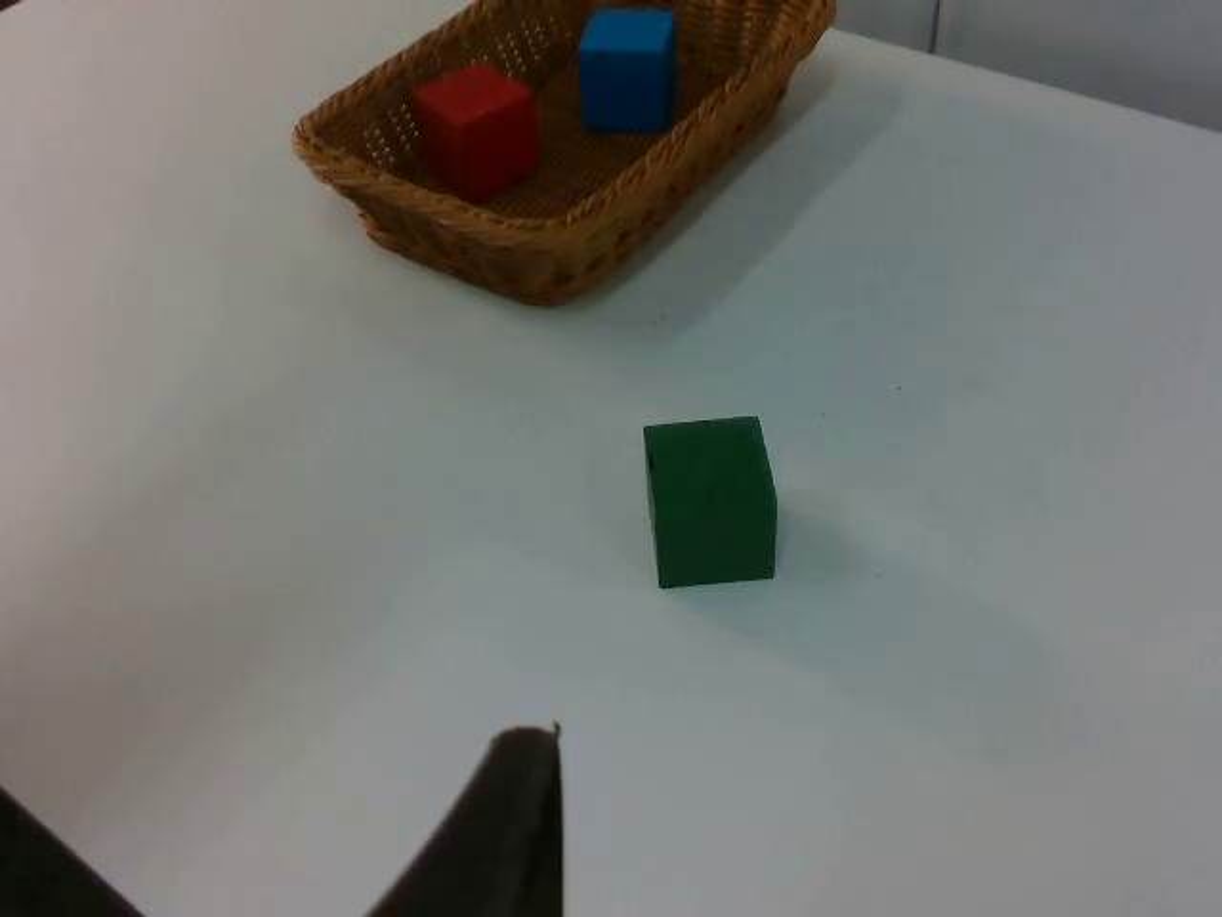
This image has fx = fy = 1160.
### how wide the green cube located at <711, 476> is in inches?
1.9 inches

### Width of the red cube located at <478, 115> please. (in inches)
2.7 inches

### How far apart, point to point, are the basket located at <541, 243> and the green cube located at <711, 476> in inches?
6.2 inches

